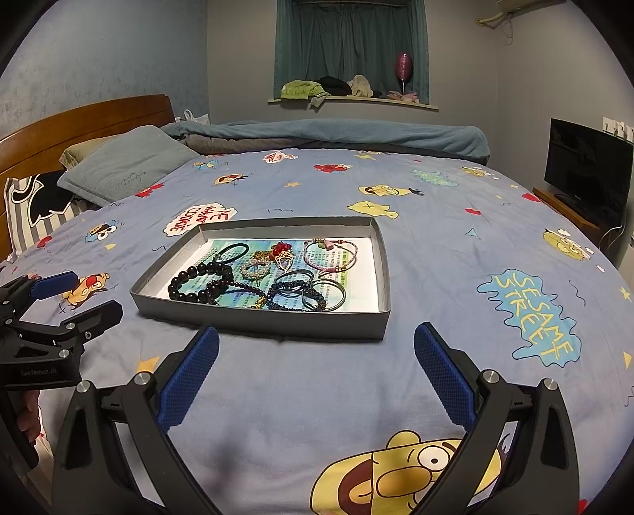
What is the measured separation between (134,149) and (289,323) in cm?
118.0

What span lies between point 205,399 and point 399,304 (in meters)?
0.208

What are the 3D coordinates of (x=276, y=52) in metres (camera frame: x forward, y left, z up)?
(1.669, 0.353, 1.959)

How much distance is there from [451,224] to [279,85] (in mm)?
2265

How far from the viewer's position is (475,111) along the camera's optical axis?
1.652 meters

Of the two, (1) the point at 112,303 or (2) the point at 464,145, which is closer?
(1) the point at 112,303

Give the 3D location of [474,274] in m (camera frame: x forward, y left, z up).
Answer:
(0.273, -0.213, -0.020)

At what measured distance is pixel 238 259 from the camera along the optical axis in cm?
34.2

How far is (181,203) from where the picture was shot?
1.921 ft

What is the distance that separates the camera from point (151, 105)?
3.921ft

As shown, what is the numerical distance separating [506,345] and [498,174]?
940 millimetres

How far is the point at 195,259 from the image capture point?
35.3 cm

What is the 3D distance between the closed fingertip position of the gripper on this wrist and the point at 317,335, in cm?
8.6

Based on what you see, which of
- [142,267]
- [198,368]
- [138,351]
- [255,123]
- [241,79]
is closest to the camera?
[198,368]

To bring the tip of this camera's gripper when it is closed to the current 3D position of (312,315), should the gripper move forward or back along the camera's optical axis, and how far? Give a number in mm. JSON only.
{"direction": "forward", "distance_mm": 67}

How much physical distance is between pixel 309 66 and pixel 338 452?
3.052 metres

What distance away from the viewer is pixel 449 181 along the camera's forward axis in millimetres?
639

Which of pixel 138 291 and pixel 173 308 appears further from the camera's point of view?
pixel 138 291

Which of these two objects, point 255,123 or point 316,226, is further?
point 255,123

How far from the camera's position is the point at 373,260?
1.014ft

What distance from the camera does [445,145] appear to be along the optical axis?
3.165 feet

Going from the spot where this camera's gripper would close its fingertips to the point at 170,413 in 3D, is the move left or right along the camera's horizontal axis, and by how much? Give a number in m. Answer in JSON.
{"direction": "left", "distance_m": 0.048}

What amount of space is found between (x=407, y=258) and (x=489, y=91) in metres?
2.576

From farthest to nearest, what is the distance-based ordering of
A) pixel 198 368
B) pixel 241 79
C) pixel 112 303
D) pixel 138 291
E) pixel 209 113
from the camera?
pixel 209 113
pixel 241 79
pixel 138 291
pixel 112 303
pixel 198 368

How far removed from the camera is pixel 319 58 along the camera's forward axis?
6.810 feet

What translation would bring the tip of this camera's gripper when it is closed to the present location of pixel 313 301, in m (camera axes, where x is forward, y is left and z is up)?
(0.128, 0.002, -0.008)

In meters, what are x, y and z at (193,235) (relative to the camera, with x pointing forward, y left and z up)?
(0.376, 0.205, 0.042)
